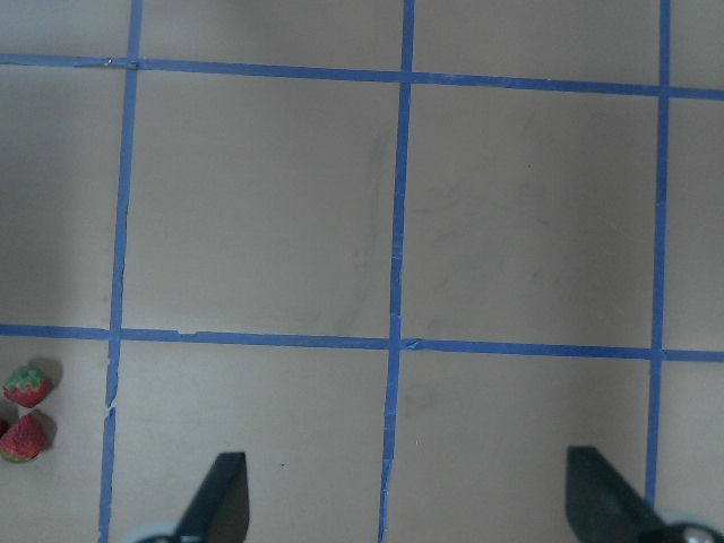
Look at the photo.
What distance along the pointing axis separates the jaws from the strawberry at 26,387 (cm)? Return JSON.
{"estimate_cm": 25.8}

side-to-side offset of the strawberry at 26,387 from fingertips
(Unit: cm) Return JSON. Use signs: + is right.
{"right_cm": -28.9}

